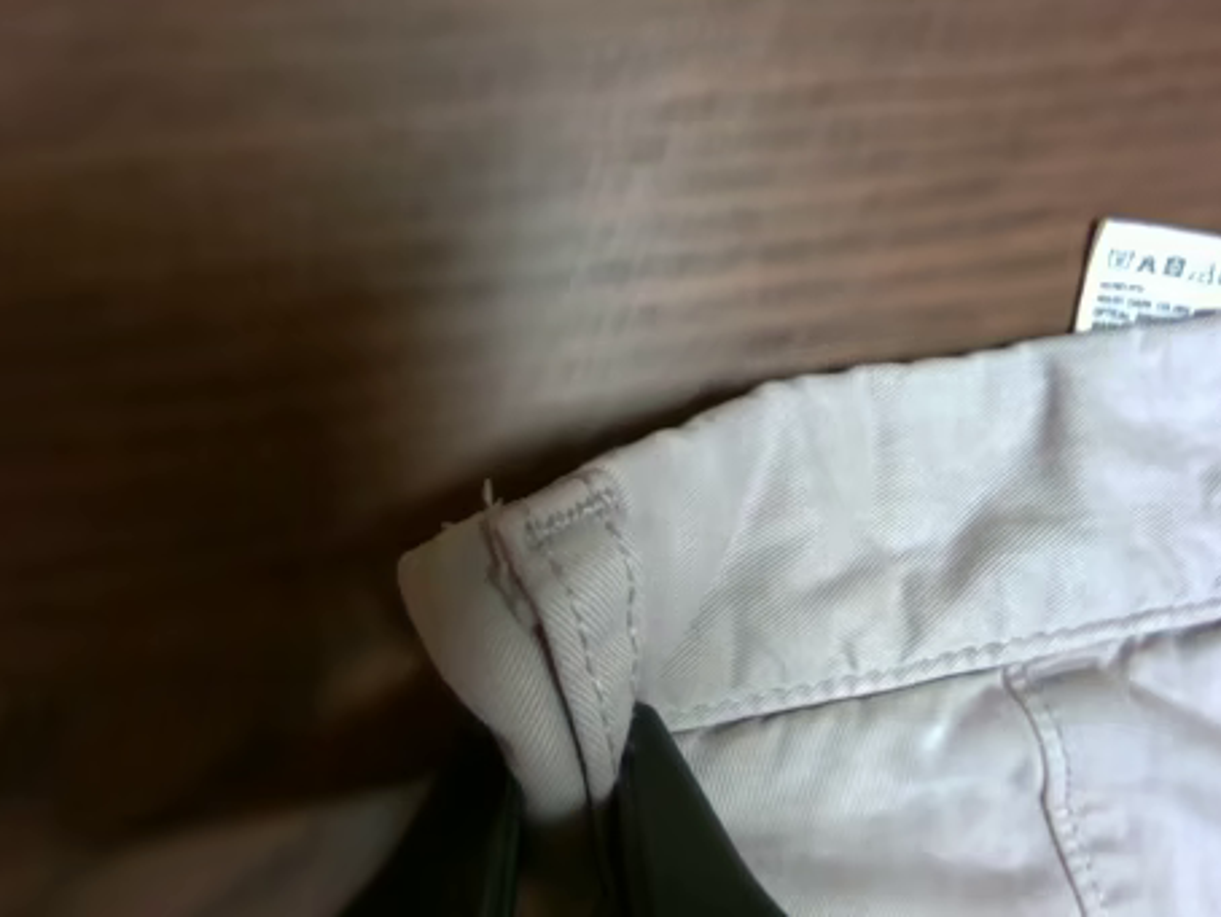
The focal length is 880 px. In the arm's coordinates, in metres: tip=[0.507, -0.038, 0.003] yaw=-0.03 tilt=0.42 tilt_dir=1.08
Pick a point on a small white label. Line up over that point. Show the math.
Small white label: at (1165, 272)
Where the gripper would land: (551, 713)
Error right in the picture ≈ 0.081 m
Error up in the picture ≈ 0.054 m
Picture right, in the arm's axes = (cos(yaw), sin(yaw)) = (cos(-0.03), sin(-0.03)) = (1.000, -0.030)
Picture up, in the arm's axes = (-sin(yaw), cos(yaw)) = (0.030, 1.000)
Move = error right × picture right + error up × picture up = 0.081 × (1.000, -0.030) + 0.054 × (0.030, 1.000) = (0.083, 0.052) m
Target = tip + move = (0.507, -0.038) + (0.083, 0.052) = (0.590, 0.014) m
Distance to move = √(0.083² + 0.052²) = 0.098 m
Lined up already (within 0.02 m)? 0.098 ≥ 0.02, so no
